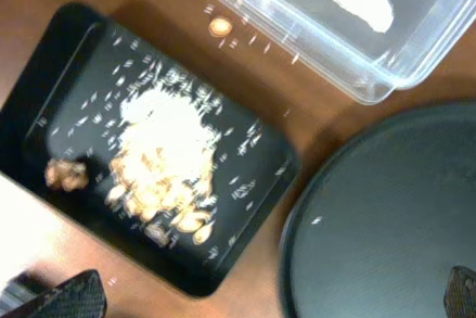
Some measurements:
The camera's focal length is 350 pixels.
- If the image is split into two equal columns numbered 0 and 1 from the left, which holds the round tray located at [466, 187], column 1 or column 0?
A) column 1 B) column 0
- A
- If you were aiming the camera, would you swing it left or right to put the small black tray located at [93, 63] dead centre?
A) right B) left
- B
